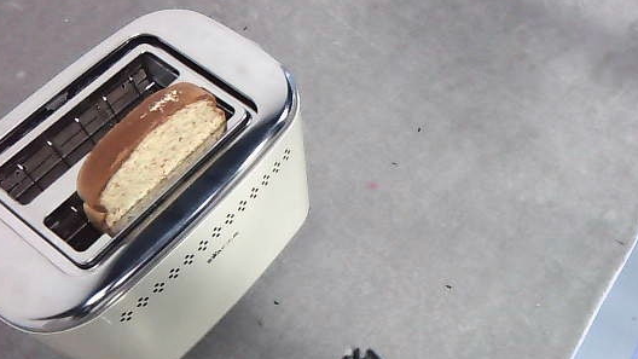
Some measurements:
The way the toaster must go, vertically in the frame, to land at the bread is up.
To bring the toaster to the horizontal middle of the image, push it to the right.
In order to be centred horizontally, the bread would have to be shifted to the right.
